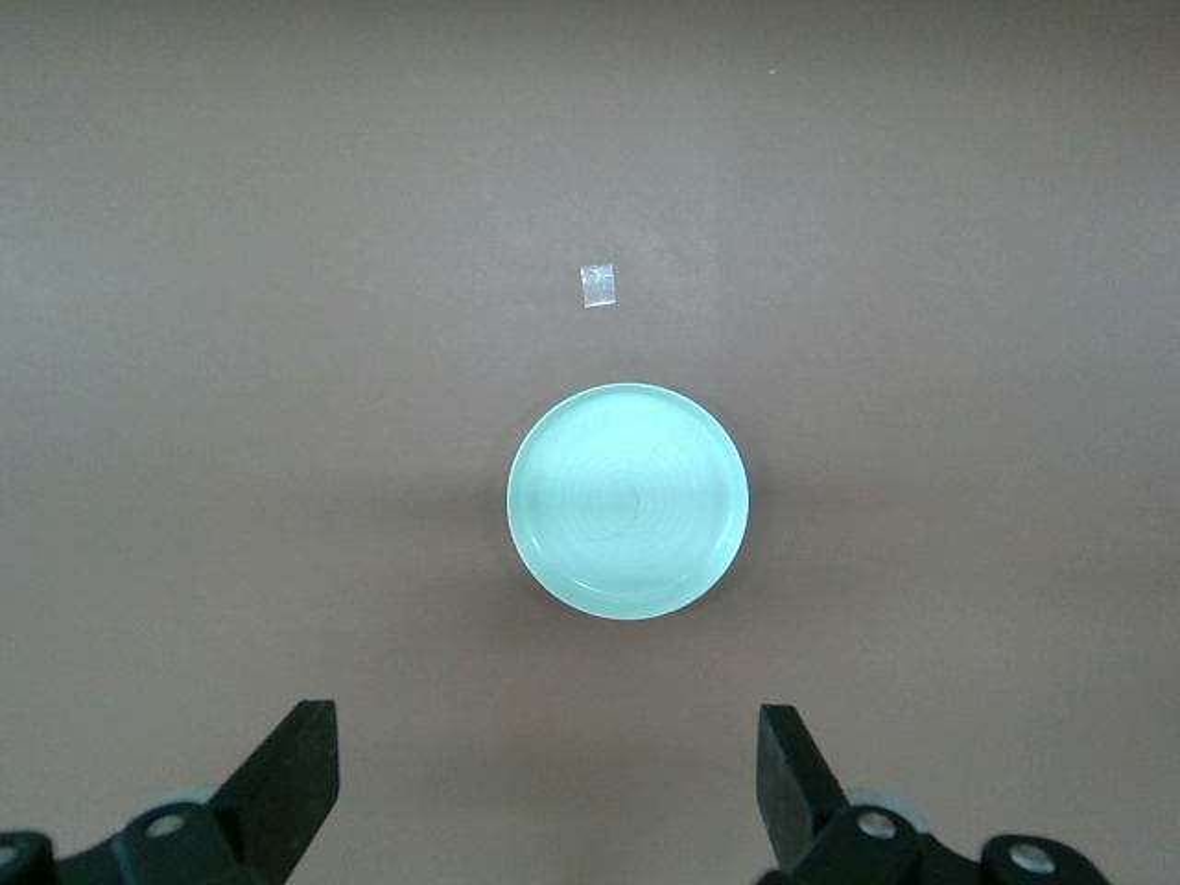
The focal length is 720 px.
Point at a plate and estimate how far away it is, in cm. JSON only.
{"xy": [629, 493], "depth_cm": 55.9}
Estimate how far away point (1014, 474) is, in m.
0.551
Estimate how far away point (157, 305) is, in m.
0.550
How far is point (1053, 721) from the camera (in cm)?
57.7
